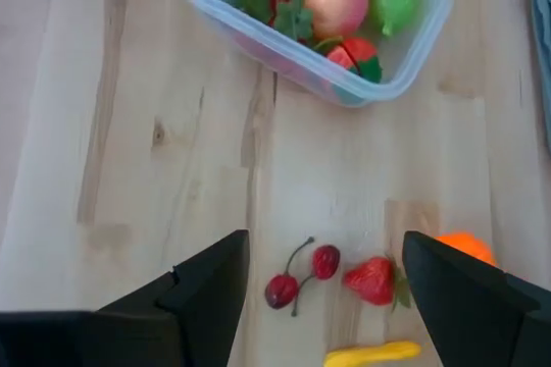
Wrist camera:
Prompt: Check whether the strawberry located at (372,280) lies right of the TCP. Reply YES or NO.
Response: YES

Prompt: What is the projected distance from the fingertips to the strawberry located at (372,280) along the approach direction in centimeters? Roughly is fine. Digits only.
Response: 9

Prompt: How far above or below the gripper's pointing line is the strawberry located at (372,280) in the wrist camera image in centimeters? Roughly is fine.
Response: 8 down

